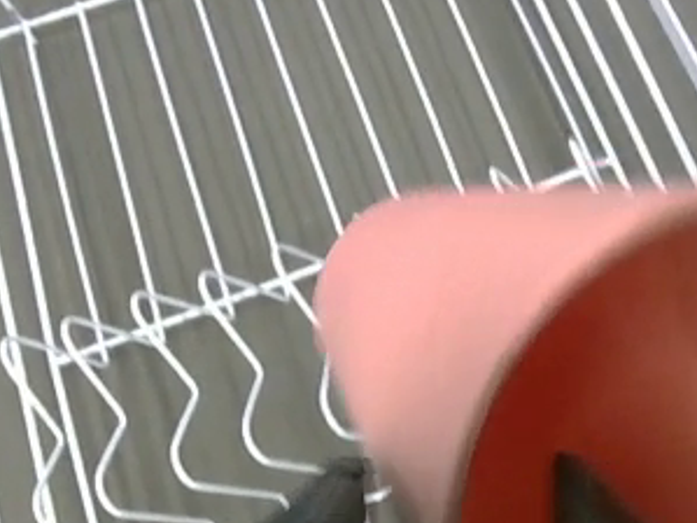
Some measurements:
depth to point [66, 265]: 461 mm.
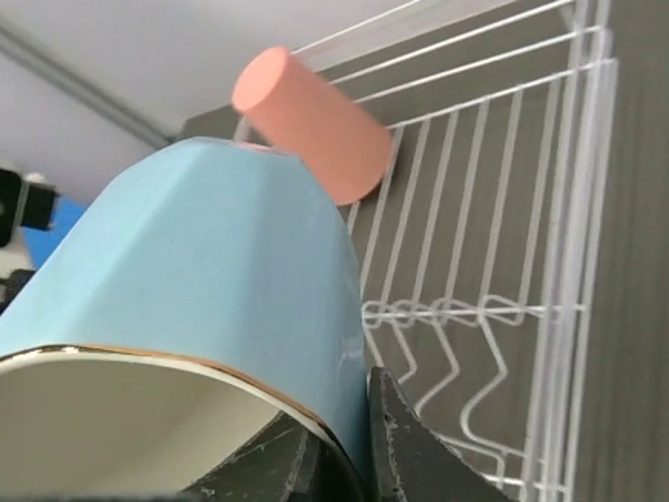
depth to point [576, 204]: 413 mm.
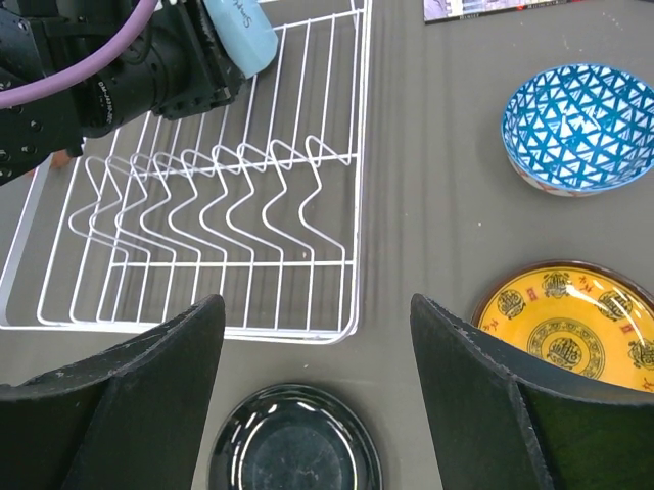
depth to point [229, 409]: 369 mm.
